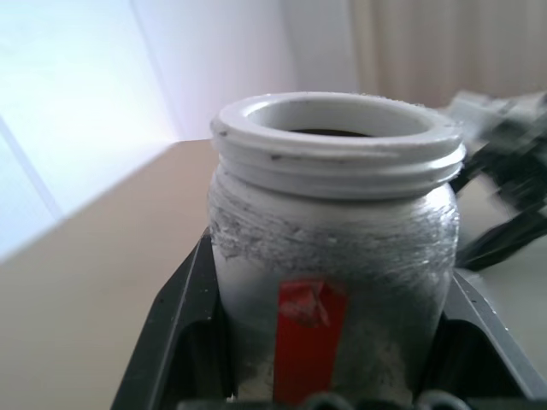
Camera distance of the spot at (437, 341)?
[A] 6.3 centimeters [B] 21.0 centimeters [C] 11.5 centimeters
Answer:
A
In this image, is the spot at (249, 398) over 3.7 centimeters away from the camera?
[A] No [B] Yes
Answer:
B
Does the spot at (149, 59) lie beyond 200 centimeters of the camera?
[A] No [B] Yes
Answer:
A
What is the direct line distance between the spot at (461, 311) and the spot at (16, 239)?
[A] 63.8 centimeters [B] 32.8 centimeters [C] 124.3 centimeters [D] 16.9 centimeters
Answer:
A
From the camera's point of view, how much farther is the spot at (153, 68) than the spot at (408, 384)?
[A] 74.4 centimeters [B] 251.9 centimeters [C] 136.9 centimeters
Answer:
A
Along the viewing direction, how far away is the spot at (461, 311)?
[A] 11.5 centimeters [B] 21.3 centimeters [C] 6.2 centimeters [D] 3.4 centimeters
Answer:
C
